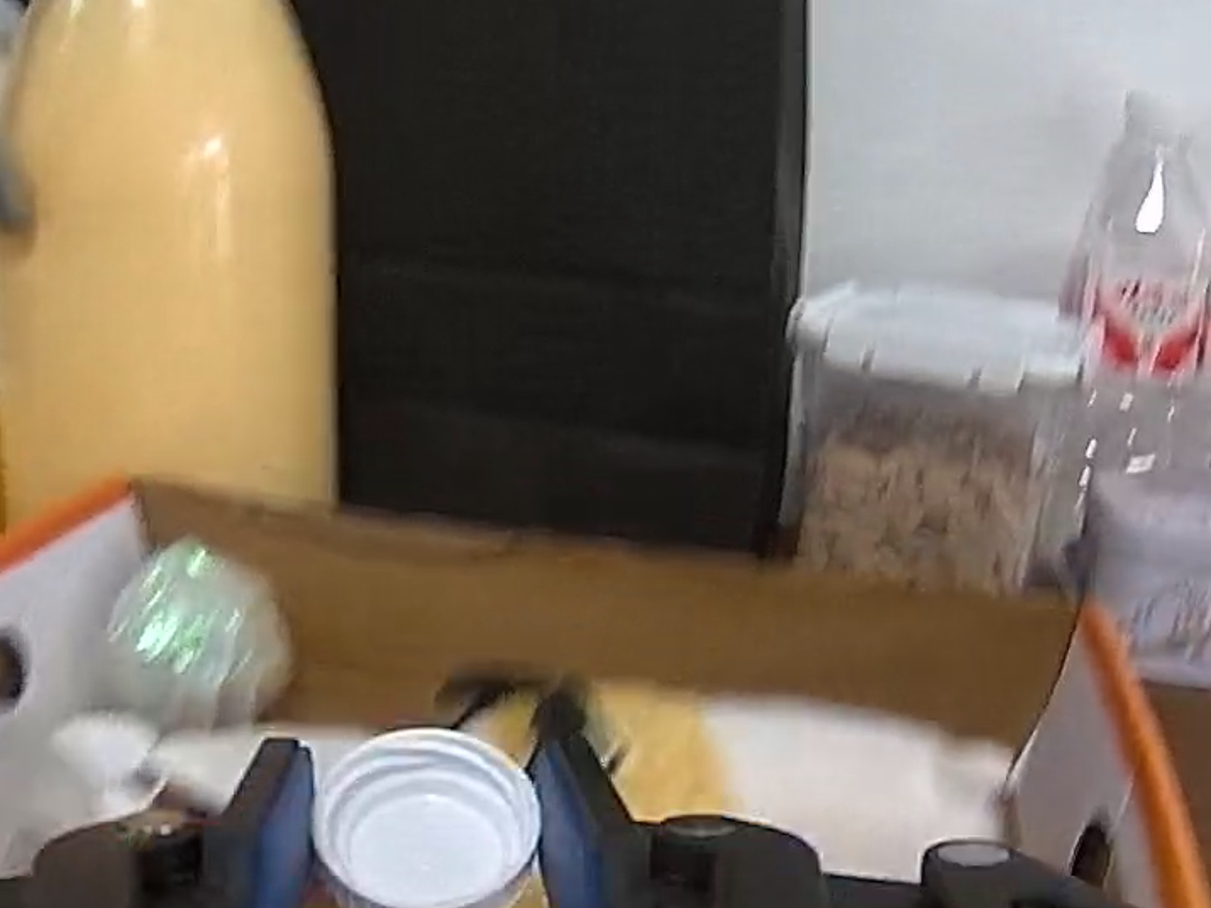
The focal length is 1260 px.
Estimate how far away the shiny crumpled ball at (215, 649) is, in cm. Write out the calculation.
Physical size ≈ 6.2 cm
Edge pixels: (111, 612), (291, 677)
Size in pixels = sqrt((291 - 111)^2 + (677 - 612)^2) = 191 px
Depth = focal length * physical size / size in pixels = 1260 * 6.2 / 191 = 40.9 cm
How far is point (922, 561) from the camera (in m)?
0.469
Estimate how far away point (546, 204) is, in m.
0.518
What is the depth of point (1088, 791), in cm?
29.0
